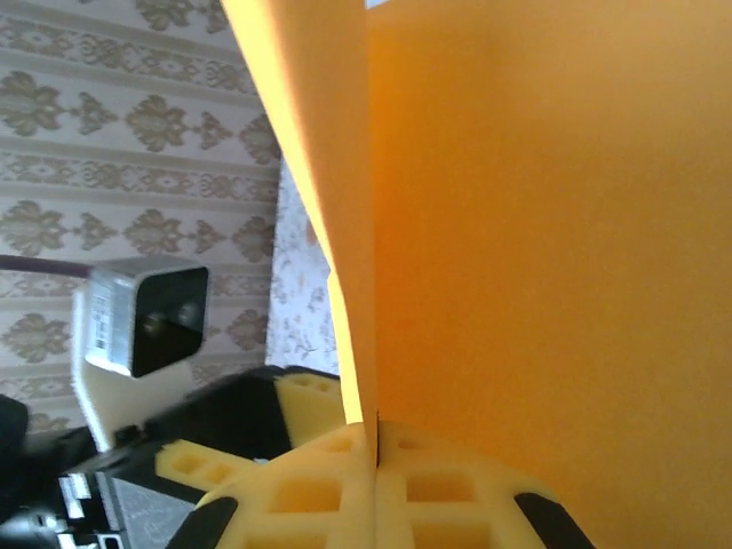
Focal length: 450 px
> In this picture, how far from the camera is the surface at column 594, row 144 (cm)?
I'd estimate 15 cm.
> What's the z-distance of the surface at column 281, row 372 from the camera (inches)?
I'd say 9 in.
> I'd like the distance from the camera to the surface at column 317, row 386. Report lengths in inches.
8 in or so.
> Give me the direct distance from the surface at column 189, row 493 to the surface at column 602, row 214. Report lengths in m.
~0.15 m
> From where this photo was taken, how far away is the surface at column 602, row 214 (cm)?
Roughly 14 cm from the viewpoint.
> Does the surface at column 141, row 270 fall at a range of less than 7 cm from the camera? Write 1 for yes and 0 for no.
0
